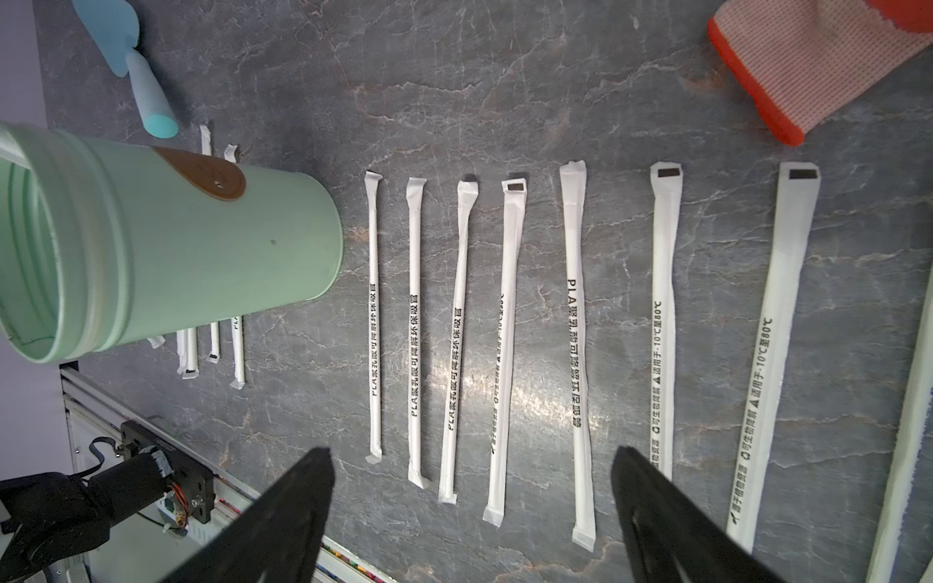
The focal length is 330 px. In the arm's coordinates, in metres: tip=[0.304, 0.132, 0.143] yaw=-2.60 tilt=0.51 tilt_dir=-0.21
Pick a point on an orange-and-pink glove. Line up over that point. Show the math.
Orange-and-pink glove: pixel (808, 66)
Where the gripper would land: (546, 341)
Gap right in the picture ≈ 0.114 m
Gap up in the picture ≈ 0.135 m
Picture right, in the arm's axes = (cos(yaw), sin(yaw)) = (cos(-2.60), sin(-2.60)) = (-0.857, -0.516)
Picture up, in the arm's axes = (-sin(yaw), cos(yaw)) = (0.516, -0.857)
Move = gap right × picture right + gap up × picture up = 0.114 × (-0.857, -0.516) + 0.135 × (0.516, -0.857) = (-0.028, -0.175) m
New position = tip + move = (0.304, 0.132) + (-0.028, -0.175) = (0.276, -0.043) m
Length of the move = √((-0.028)² + (-0.175)²) = 0.177 m
Already lined up (within 0.02 m)? 0.177 ≥ 0.02, so no
